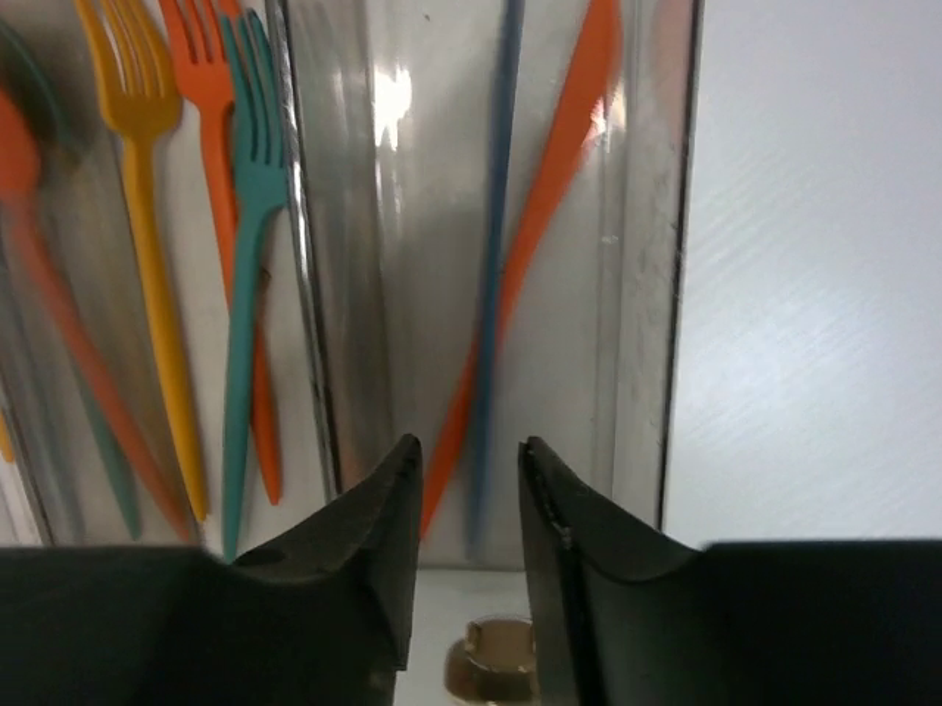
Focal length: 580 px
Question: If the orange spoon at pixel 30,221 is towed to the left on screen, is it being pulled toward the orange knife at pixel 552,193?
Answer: no

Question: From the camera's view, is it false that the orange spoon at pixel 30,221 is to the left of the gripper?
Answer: no

